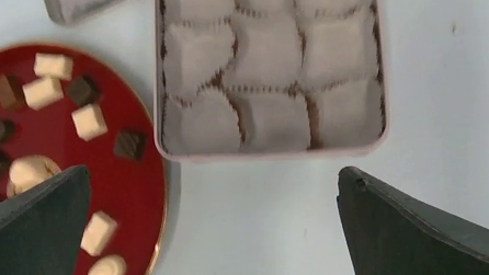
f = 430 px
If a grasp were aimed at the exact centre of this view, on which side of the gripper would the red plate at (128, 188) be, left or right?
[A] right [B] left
B
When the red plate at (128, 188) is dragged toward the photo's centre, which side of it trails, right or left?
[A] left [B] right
A
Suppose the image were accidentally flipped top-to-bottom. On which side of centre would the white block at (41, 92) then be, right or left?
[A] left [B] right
A
